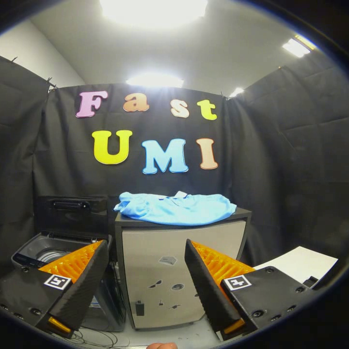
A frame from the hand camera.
What's the depth to the grey cabinet at [171, 271]? Answer: 36.5 centimetres.
Can you estimate how far the washing machine at [49, 251] is from the light blue garment at [176, 208]? Answer: 66.0 centimetres.
What's the depth of the washing machine at [49, 251] in this frame? Answer: 48.5 centimetres.
From where this photo was taken, how far away is the light blue garment at [176, 208]? Answer: 44.0 centimetres.
Checking: how far is point [78, 155] from the grey cabinet at [171, 271]? Answer: 112.7 centimetres.
What's the camera depth reading for point [267, 90]? Answer: 102.7 centimetres.
Distance, point [188, 93] to point [247, 103]? Answer: 58.2 centimetres.
